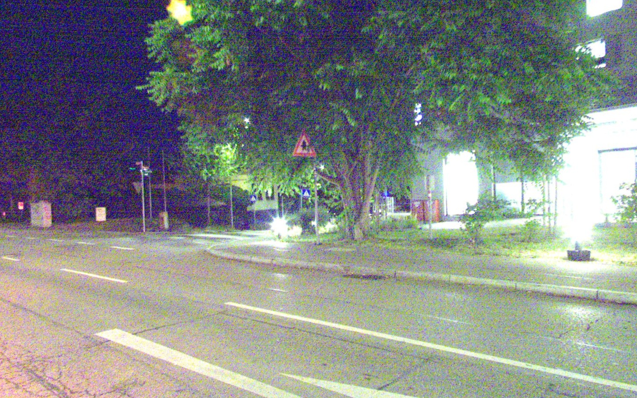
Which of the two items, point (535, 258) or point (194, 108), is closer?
point (535, 258)

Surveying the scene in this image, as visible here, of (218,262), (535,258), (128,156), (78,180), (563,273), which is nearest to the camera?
(563,273)

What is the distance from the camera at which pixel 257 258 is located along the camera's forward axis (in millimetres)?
10772

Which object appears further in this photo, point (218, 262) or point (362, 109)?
point (218, 262)

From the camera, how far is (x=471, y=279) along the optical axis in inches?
287

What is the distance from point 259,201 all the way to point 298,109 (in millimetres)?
34408

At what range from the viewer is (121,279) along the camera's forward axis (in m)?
8.79

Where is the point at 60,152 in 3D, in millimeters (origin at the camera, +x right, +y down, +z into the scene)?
(-16568, -2930, 28600)

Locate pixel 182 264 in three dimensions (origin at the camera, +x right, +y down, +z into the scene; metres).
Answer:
(-3.39, 1.58, 11.04)

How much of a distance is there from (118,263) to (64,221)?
77.6 ft

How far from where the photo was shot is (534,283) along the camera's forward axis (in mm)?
6852

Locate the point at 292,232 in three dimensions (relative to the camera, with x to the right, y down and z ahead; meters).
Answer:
(-1.08, 1.41, 18.79)

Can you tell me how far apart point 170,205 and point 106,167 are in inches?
398

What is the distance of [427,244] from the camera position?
1209cm

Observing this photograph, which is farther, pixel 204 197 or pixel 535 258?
pixel 204 197

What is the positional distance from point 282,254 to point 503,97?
6137 millimetres

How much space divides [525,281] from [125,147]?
30142 mm

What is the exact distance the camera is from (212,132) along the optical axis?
12279mm

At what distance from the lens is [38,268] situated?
10594 mm

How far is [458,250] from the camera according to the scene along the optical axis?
34.7ft

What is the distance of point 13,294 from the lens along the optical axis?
748cm

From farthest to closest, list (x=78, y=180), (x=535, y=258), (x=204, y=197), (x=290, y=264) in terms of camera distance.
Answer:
(x=204, y=197) → (x=78, y=180) → (x=290, y=264) → (x=535, y=258)

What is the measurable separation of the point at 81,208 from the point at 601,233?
30.2m
